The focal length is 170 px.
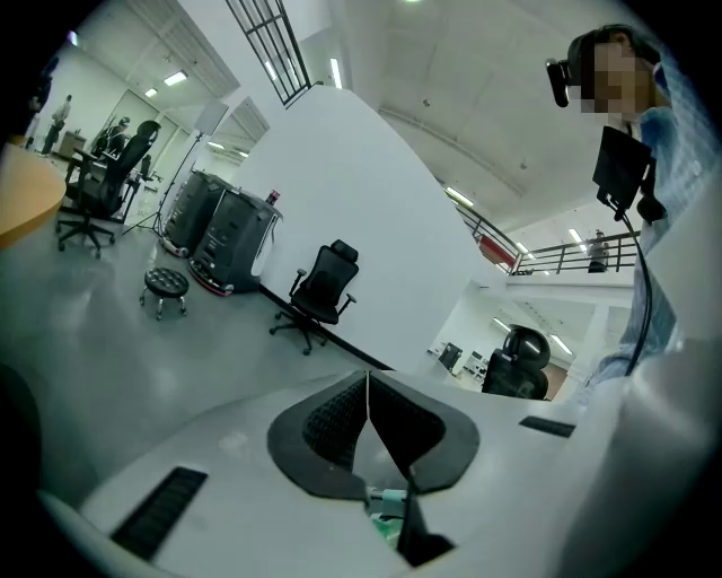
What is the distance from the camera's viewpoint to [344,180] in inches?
79.72

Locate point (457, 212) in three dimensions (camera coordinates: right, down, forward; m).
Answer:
(1.288, -1.042, 2.059)

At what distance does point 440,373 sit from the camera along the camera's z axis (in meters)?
3.682

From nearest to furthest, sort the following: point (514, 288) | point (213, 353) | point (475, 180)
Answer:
1. point (213, 353)
2. point (514, 288)
3. point (475, 180)

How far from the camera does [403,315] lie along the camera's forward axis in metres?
2.126

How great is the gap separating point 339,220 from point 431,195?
128.5 cm

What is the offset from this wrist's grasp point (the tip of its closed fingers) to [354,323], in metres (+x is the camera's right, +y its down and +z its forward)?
(-0.120, 0.390, 2.019)

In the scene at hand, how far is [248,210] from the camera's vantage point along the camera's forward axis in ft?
4.592

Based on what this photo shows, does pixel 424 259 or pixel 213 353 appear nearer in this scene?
pixel 213 353

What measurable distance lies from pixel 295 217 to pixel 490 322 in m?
6.276

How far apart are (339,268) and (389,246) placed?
0.683 meters

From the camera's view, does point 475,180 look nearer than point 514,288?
No

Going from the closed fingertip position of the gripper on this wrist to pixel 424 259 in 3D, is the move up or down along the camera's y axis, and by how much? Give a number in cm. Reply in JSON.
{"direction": "up", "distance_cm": 42.9}

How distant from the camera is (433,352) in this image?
4911mm

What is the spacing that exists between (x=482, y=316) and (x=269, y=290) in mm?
5939

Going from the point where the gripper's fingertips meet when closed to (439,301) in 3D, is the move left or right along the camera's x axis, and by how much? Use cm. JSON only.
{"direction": "right", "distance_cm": 98.1}

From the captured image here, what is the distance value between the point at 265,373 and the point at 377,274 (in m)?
1.569

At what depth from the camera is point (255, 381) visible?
0.927 m

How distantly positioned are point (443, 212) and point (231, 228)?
2502 mm

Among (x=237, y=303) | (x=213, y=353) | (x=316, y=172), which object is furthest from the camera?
(x=316, y=172)

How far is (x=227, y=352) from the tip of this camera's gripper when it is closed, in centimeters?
134.8

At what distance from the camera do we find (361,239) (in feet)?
6.809

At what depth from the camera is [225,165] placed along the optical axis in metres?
4.327

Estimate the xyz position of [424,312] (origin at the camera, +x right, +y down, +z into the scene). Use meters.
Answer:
(0.790, 0.306, 2.121)

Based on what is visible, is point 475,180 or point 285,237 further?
point 475,180

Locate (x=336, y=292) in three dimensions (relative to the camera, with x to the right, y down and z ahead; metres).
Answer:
(-0.318, 0.053, 2.001)

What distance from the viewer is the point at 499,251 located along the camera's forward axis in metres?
3.612
